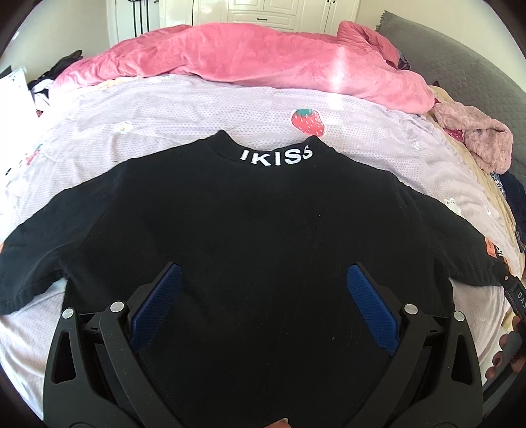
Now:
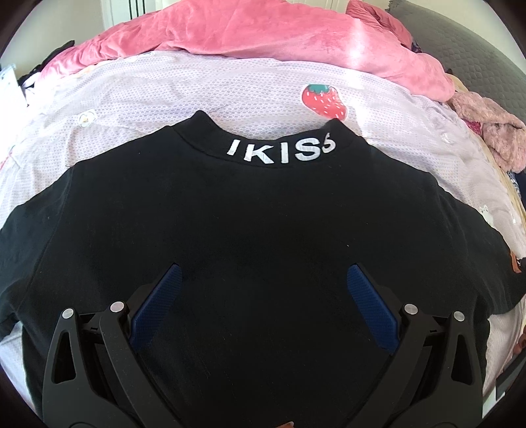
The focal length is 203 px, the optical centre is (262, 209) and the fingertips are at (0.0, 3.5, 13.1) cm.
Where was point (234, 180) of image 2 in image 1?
[245, 175]
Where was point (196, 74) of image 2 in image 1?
[211, 100]
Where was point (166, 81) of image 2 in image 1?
[188, 104]
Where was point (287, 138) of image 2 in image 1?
[279, 149]
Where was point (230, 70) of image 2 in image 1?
[237, 97]
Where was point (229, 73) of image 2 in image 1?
[237, 100]
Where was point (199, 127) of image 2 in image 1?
[222, 141]
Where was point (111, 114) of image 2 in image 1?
[146, 126]
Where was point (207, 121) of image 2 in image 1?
[227, 137]
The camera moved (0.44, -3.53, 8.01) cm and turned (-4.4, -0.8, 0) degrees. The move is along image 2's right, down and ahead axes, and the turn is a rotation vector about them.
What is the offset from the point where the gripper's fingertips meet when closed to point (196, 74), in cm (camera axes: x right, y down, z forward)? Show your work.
In image 1: (211, 100)
Lens distortion: too large to triangulate
Depth by eye ≈ 22.2 cm
Right of the camera ≈ -9.1 cm
Down from the camera ≈ -18.5 cm
Offset = (right, down, depth) − fingertips = (-9.1, -18.5, 22.2) − (0.0, 3.5, 13.1) = (-9.1, -22.0, 9.1) cm
Between the fingers? no
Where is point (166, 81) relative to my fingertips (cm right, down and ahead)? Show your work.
In image 1: (188, 104)
Lens distortion: too large to triangulate
Depth by eye ≈ 21.2 cm
Right of the camera ≈ -13.1 cm
Down from the camera ≈ -17.4 cm
Offset = (right, down, depth) − fingertips = (-13.1, -17.4, 21.2) − (0.0, 3.5, 13.1) = (-13.1, -20.9, 8.1) cm
Between the fingers? no
